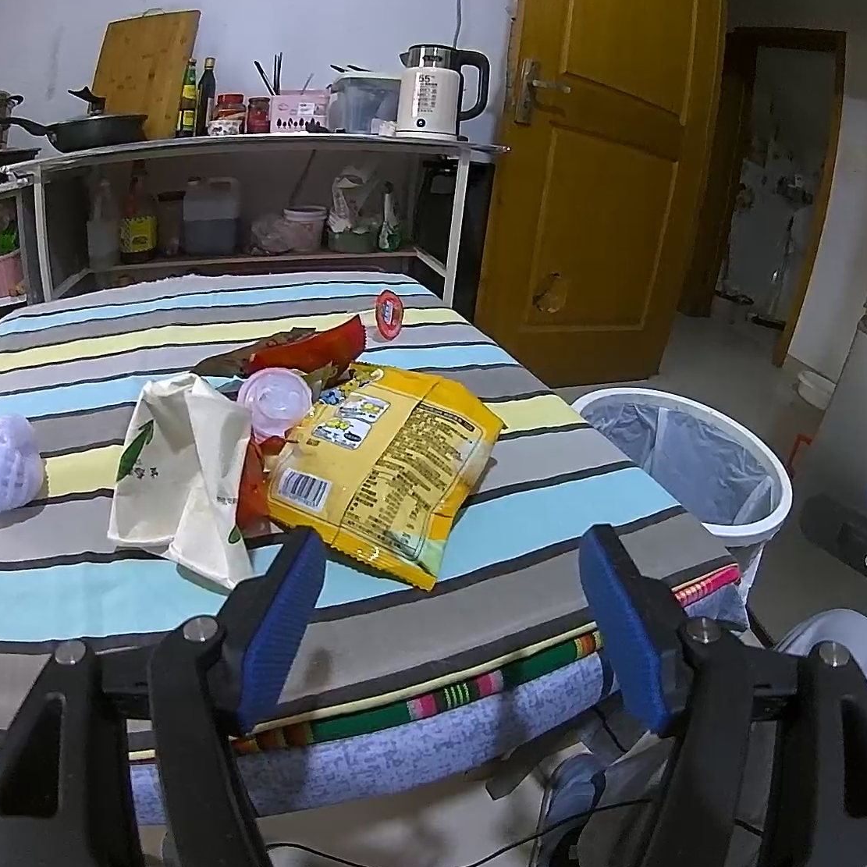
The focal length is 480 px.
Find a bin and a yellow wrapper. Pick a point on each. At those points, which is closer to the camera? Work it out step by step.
Bin: at (727, 478), depth ≈ 47.4 cm
Yellow wrapper: at (380, 468), depth ≈ 22.5 cm
Comparison: 22.5 < 47.4
Closer: yellow wrapper
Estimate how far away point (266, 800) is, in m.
0.118
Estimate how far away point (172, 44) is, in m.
0.878
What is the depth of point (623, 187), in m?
1.271
